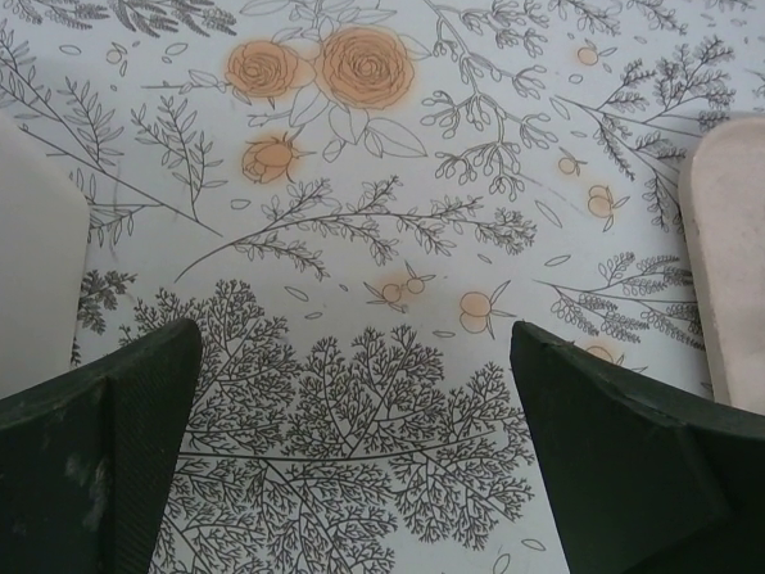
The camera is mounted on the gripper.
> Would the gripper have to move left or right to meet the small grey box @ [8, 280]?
Left
